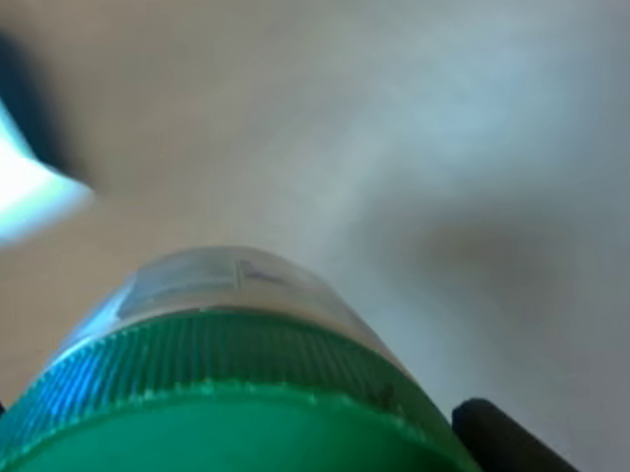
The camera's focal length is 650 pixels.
Question: How far away from the viewer does pixel (481, 25) sit?
(1) 302 millimeters (2) 504 millimeters (3) 181 millimeters (4) 109 millimeters
Answer: (1)

Question: Which is farther away in this picture, pixel (113, 251) or pixel (519, 161)?
(1) pixel (519, 161) (2) pixel (113, 251)
Answer: (2)

Question: Please determine how far apart pixel (367, 469) and pixel (103, 199) are.
(1) 319 millimeters (2) 166 millimeters
Answer: (1)

Question: Please tell me whether pixel (245, 171) or pixel (367, 469) is farther from the camera.
(1) pixel (245, 171) (2) pixel (367, 469)
Answer: (1)

